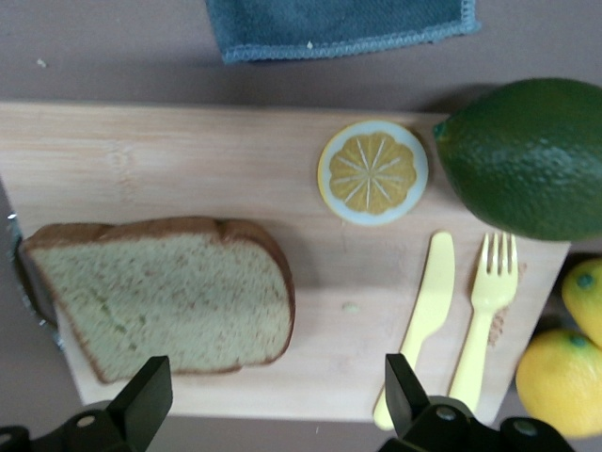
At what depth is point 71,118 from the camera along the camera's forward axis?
18.5cm

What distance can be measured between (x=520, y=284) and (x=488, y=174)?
0.121 meters

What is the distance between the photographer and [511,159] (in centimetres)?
13.7

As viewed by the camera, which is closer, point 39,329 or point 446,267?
point 446,267

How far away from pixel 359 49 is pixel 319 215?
0.088m

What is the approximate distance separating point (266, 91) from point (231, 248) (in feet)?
0.279

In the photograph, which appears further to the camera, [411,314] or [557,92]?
[411,314]

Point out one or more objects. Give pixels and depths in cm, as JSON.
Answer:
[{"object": "lemon slice", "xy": [373, 171], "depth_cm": 19.3}, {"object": "avocado", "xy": [527, 155], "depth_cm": 13.5}]

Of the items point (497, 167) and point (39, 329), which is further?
point (39, 329)

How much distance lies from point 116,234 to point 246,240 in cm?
7.4

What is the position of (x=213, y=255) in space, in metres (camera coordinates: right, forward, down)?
(-0.050, 0.203, 0.016)

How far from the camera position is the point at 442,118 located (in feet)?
0.617

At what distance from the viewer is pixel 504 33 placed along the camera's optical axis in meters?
0.175

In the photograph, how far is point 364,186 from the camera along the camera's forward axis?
19.7 cm

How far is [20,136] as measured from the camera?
0.189 m

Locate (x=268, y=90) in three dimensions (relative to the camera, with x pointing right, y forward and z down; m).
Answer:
(-0.018, 0.188, -0.071)

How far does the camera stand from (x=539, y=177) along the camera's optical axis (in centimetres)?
13.6

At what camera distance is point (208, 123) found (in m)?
0.186
